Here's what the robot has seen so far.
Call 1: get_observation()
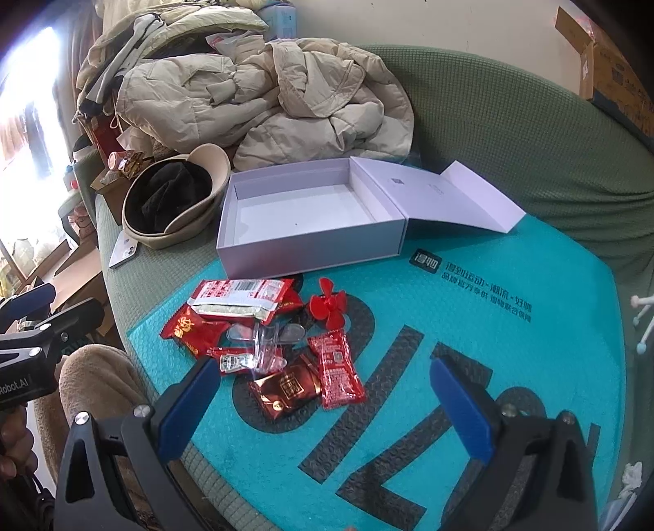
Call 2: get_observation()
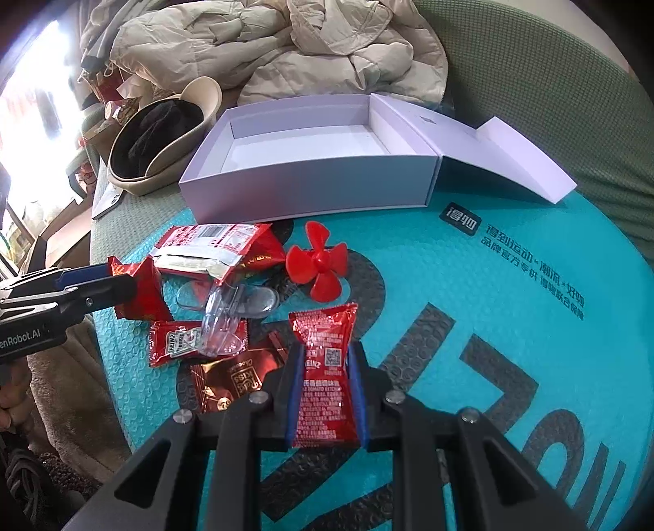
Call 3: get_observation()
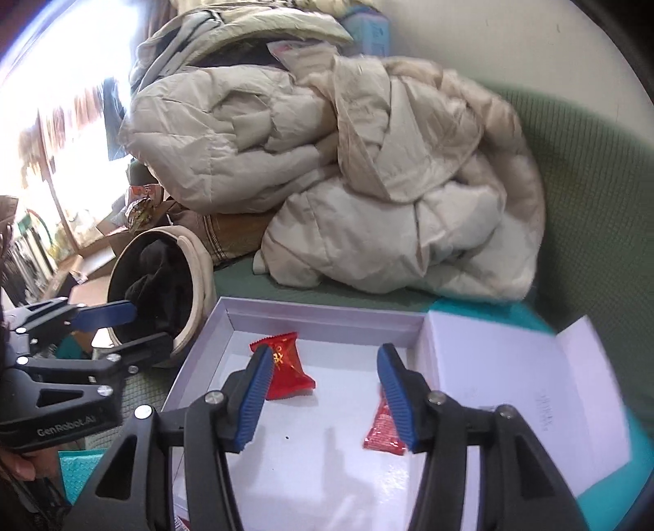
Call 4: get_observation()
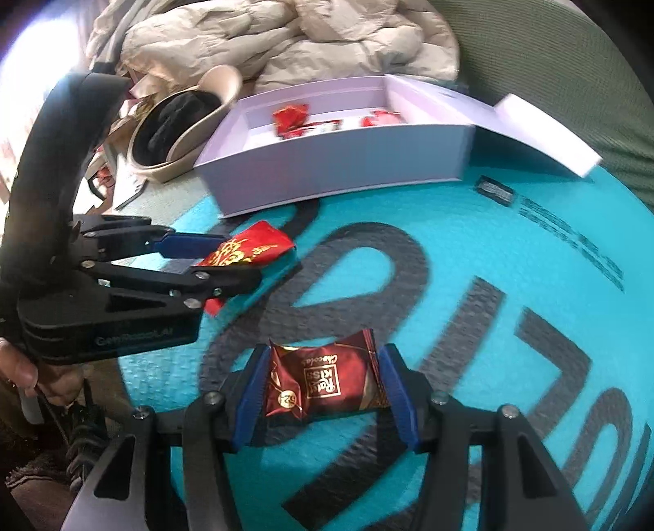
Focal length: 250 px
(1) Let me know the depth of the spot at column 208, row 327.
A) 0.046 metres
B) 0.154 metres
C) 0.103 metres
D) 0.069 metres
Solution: B
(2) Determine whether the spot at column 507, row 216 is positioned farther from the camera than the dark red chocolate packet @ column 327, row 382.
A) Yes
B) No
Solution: A
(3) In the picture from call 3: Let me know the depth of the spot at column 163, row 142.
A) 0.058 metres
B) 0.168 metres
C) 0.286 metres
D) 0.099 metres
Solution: C
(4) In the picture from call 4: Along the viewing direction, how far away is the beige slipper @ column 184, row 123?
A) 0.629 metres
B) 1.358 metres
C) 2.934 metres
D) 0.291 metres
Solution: D
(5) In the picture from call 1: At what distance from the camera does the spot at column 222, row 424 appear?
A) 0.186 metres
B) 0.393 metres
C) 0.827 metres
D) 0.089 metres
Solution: A
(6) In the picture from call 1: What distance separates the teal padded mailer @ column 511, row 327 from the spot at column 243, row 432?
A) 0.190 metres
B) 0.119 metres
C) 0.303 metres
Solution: C
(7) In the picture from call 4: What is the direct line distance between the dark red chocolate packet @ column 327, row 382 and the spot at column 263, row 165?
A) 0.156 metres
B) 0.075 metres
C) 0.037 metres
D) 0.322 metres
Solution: A
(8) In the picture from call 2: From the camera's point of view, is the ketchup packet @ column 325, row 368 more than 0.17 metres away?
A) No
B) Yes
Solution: A
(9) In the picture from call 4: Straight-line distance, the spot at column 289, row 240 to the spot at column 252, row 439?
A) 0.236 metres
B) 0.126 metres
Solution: B
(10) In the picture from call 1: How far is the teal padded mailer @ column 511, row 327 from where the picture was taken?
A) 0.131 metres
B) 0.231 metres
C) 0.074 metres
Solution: B
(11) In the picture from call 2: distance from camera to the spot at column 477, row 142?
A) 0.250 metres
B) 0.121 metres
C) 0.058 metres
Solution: A
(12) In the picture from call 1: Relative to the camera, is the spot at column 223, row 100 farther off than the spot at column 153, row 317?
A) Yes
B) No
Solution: A
